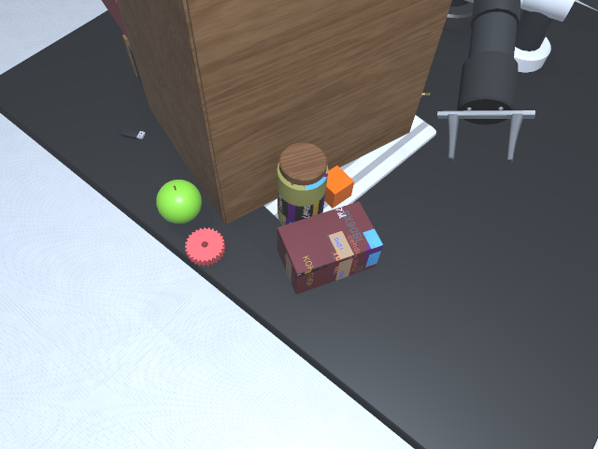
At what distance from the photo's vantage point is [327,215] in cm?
67.4

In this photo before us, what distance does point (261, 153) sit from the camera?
2.138ft

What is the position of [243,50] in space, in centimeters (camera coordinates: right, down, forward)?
(-5.6, -17.5, 50.2)

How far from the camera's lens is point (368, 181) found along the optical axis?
30.89 inches

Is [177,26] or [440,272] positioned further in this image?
[440,272]

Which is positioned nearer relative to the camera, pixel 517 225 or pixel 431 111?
pixel 517 225

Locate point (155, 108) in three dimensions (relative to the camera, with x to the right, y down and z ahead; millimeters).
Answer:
(-231, -186, 803)

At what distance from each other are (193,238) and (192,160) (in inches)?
4.59

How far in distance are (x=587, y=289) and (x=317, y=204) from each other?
396 mm

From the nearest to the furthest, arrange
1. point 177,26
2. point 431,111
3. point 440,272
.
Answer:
1. point 177,26
2. point 440,272
3. point 431,111

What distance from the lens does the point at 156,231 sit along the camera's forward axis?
0.727m

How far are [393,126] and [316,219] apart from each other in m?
0.231

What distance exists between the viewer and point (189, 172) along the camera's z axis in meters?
0.785

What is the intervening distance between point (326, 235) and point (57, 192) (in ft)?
4.004

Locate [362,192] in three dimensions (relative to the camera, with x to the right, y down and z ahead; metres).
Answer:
(0.097, -0.050, 0.773)

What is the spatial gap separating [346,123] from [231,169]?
183 millimetres

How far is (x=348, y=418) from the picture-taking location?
4.089 feet

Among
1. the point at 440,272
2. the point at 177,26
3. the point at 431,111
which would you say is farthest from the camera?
the point at 431,111

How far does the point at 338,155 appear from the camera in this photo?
76.7cm

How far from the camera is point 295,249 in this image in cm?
64.6

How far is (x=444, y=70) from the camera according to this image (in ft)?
3.034

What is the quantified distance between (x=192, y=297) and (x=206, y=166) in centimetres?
81.7
